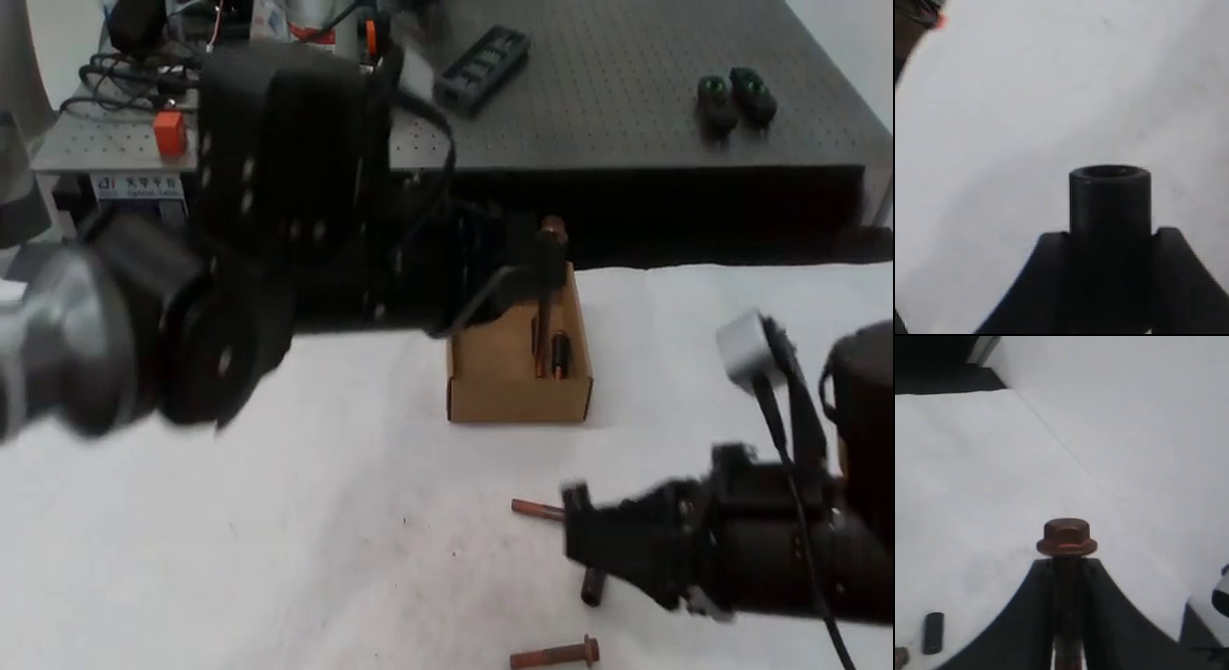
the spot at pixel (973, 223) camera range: 39.6 cm
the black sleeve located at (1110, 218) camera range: 10.5 cm
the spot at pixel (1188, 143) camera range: 28.9 cm
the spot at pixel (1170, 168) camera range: 29.3 cm
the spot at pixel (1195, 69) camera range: 29.4 cm
